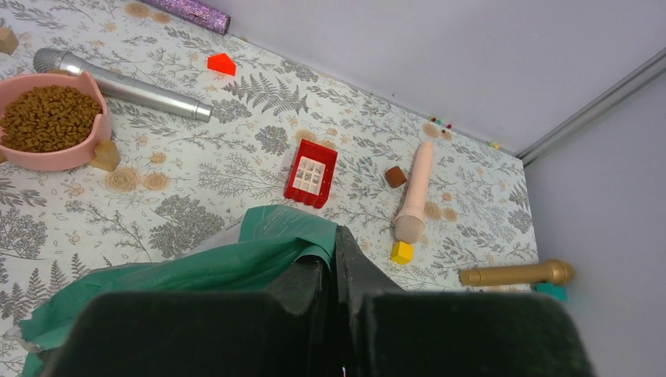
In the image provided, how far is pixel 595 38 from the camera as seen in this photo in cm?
57.6

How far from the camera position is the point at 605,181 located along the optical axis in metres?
0.625

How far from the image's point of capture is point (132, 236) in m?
0.426

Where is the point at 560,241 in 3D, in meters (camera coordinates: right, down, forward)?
(0.450, 0.099, 0.676)

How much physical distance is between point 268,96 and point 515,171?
57.1cm

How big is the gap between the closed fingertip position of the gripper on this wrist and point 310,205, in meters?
0.388

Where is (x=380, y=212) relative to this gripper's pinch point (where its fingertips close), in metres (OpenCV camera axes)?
(0.076, 0.016, 0.433)

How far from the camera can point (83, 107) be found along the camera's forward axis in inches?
17.17

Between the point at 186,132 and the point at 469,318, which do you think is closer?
the point at 469,318

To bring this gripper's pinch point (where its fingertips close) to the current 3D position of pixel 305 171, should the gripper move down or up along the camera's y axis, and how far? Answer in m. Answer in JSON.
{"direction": "up", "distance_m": 0.053}

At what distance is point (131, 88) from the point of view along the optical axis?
0.494 metres

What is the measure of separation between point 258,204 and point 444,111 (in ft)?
1.583

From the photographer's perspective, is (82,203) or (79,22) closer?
(82,203)

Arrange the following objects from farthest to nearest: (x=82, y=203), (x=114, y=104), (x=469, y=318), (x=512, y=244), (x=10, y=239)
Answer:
(x=512, y=244) → (x=114, y=104) → (x=82, y=203) → (x=10, y=239) → (x=469, y=318)

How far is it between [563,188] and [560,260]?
163 millimetres

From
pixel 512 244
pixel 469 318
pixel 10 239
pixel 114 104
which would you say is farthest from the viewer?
pixel 512 244

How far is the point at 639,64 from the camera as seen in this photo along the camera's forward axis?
0.601 m

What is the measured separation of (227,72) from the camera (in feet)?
1.996

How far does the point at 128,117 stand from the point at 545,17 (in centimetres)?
68.7

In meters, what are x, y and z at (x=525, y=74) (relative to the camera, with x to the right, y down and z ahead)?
(0.367, -0.229, 0.653)

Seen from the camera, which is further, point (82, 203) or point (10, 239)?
point (82, 203)

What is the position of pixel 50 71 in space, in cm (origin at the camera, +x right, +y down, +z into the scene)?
(-38.4, -16.3, 45.2)

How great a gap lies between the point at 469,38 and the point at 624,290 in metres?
0.497

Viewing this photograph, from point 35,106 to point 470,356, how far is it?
1.795ft

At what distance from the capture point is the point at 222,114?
567 mm

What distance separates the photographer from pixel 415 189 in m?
0.594

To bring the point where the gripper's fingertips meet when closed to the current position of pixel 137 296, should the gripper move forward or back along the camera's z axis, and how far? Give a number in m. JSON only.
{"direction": "back", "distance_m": 0.115}
